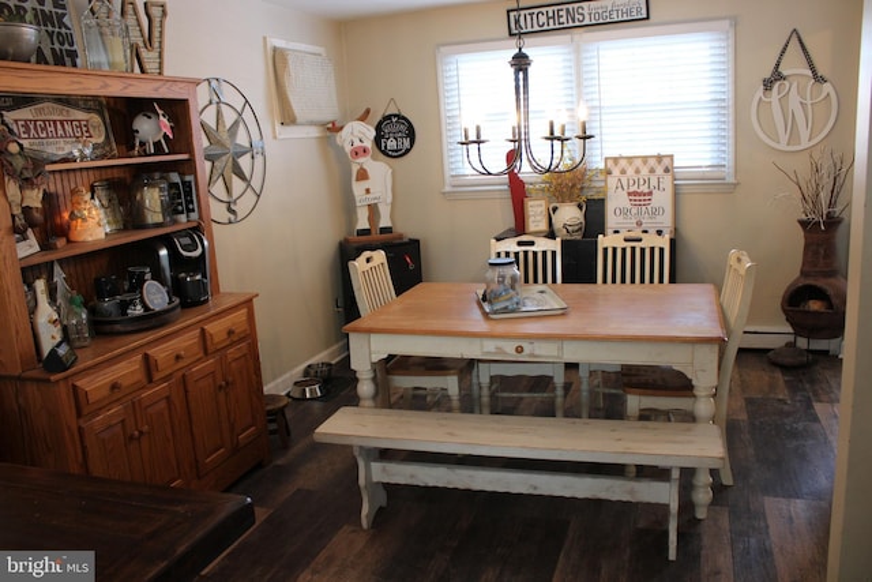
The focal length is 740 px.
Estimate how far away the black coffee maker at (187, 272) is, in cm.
330.1
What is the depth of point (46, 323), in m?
2.596
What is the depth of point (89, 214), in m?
2.904
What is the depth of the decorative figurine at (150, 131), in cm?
321.9
